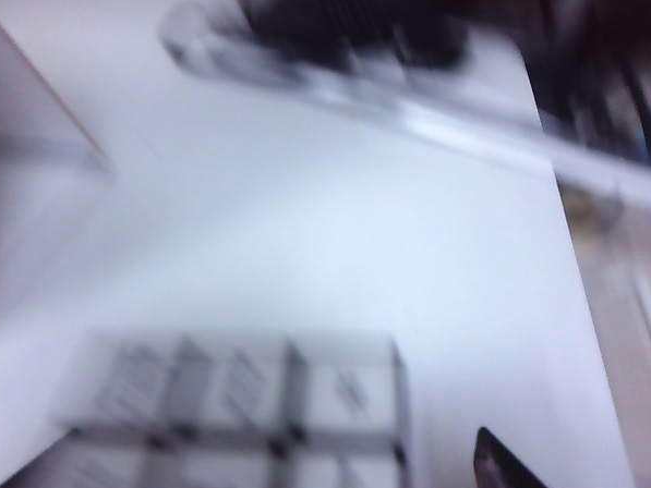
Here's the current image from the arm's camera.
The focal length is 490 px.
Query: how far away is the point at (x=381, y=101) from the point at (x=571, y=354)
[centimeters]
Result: 15.3 cm.
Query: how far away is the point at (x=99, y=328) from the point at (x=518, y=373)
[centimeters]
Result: 13.4 cm.
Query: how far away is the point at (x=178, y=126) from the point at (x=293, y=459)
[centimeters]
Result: 21.0 cm.
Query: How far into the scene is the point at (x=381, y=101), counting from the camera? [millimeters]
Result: 252 mm.
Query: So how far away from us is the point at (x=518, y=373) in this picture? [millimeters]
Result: 150 mm.
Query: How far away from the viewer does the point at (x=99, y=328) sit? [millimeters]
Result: 165 mm.
